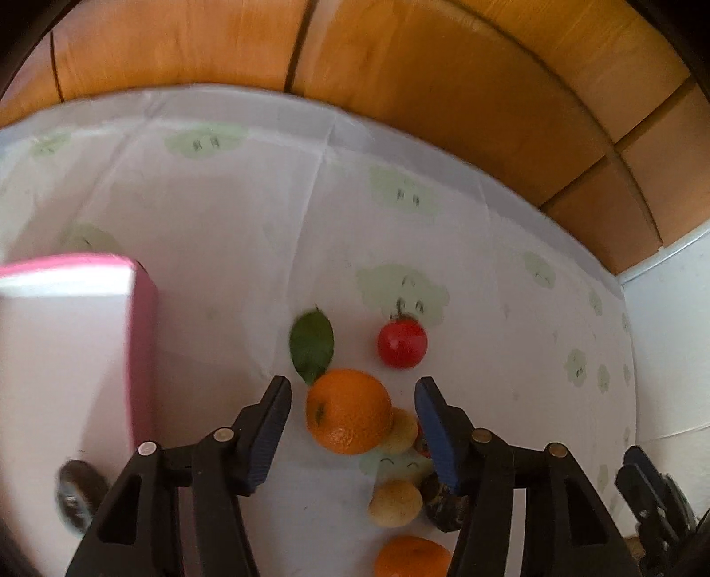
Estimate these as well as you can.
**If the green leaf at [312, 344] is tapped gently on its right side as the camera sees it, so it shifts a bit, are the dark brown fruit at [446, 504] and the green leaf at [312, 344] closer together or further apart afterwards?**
further apart

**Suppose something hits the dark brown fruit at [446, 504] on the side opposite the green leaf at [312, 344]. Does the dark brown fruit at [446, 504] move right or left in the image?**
left

